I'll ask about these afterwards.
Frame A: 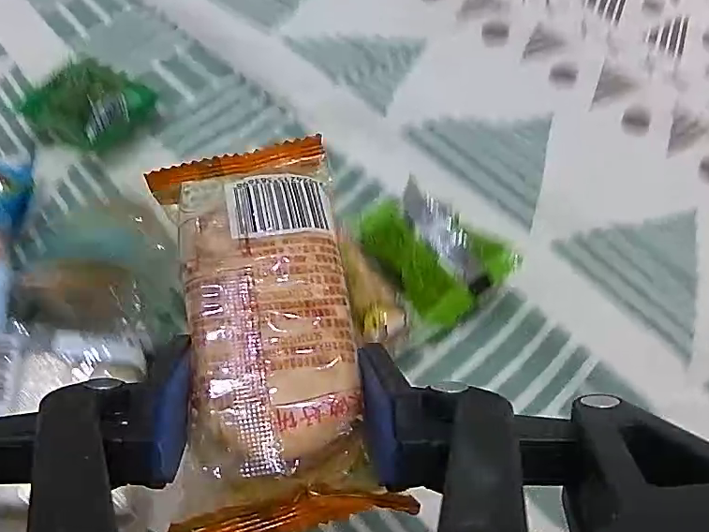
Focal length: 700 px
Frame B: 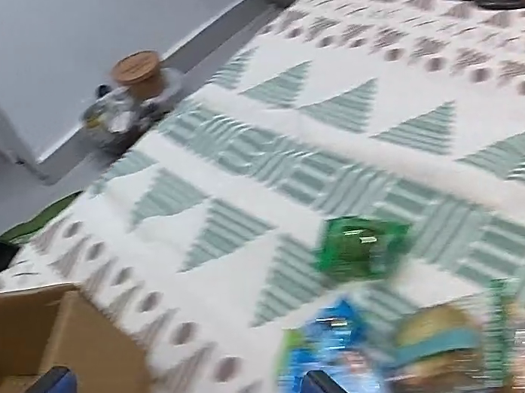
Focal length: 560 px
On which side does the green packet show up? right
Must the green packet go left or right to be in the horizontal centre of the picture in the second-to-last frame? right
